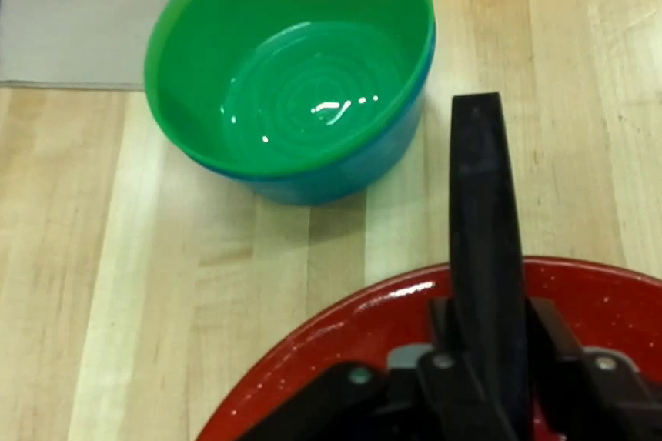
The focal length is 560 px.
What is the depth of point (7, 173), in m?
0.30
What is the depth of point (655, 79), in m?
0.25
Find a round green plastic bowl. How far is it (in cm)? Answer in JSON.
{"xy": [314, 82], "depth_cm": 26.6}
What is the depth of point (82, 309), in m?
0.27
